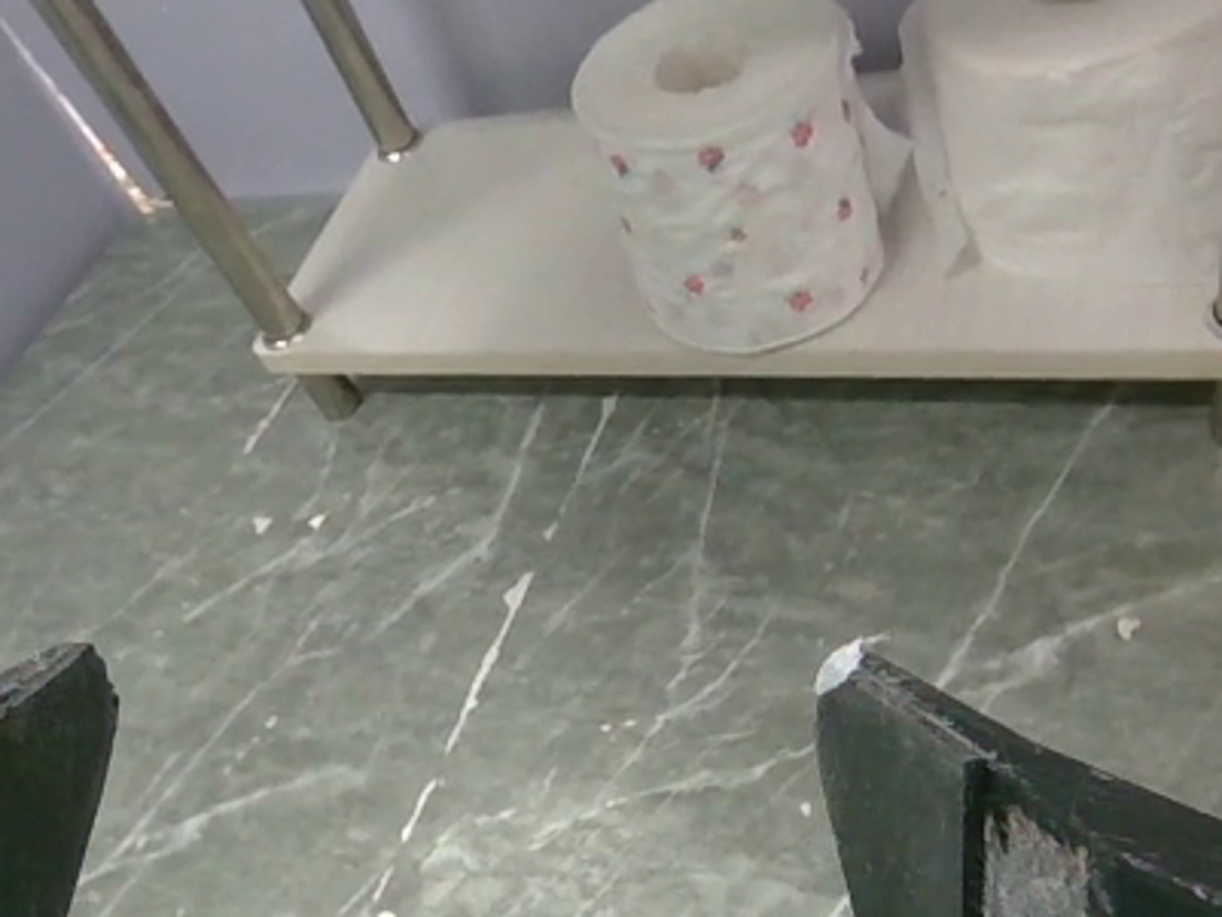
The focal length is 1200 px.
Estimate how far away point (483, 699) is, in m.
0.55
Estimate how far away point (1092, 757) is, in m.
0.43
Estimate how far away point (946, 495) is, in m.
0.52
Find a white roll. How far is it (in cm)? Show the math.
Pixel: (732, 126)
Opposite edges: (620, 208), (872, 118)
Size in pixels = √((872 - 620)² + (208 - 118)²) = 268 px
Actual size ≈ 10.5 cm
Depth = focal length · actual size / size in pixels = 1200 · 10.5 / 268 = 47.0 cm
